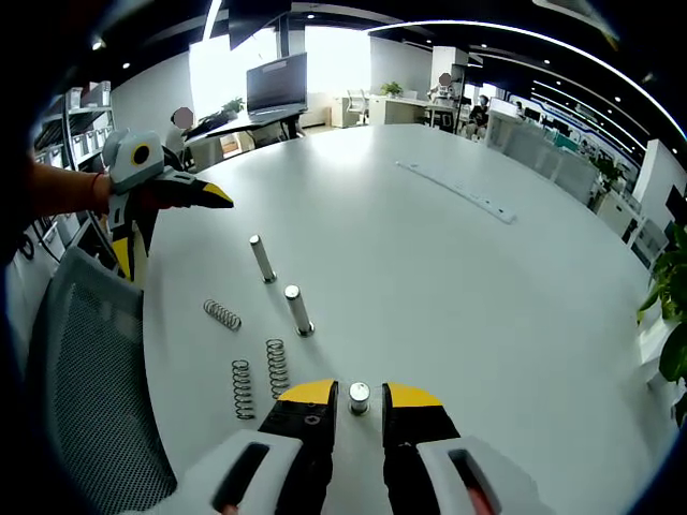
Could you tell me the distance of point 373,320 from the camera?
0.699 feet

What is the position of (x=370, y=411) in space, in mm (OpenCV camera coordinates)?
(14, 107, 155)

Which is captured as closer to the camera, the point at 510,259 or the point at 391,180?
the point at 510,259

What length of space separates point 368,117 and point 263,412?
4.56 metres

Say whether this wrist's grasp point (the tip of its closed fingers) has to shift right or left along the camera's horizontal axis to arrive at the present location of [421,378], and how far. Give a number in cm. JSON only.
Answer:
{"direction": "right", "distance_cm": 5.3}

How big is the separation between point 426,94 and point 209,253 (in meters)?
5.80

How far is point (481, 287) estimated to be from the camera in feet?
0.79

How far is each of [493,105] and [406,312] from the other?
3070mm

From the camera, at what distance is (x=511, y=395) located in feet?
0.49

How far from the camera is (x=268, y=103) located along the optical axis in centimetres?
70.6

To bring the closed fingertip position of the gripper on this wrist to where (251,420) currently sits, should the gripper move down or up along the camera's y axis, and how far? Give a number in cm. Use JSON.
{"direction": "down", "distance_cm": 5.7}

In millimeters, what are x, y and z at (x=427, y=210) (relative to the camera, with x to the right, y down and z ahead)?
(121, -104, 348)

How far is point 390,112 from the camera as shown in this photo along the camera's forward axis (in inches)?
119.17

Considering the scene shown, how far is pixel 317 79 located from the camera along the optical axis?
10.276 feet

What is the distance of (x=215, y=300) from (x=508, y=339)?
12.76 inches

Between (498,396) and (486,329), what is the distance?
0.235 ft

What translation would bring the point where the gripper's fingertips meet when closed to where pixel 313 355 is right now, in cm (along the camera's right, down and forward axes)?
(-3.9, 0.9, 6.3)

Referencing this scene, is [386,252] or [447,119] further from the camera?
[447,119]

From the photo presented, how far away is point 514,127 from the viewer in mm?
675

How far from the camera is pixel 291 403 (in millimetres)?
83

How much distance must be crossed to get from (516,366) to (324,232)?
11.21 inches

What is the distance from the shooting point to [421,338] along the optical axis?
0.20m

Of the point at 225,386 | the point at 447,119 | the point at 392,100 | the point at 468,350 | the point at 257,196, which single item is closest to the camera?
the point at 225,386

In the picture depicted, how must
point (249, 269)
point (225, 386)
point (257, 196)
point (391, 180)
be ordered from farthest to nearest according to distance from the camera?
point (391, 180)
point (257, 196)
point (249, 269)
point (225, 386)

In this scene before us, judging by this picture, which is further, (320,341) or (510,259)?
(510,259)

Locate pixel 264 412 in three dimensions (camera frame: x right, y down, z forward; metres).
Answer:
(-0.072, 0.112, 0.151)

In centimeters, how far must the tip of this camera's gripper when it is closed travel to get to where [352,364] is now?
6.0
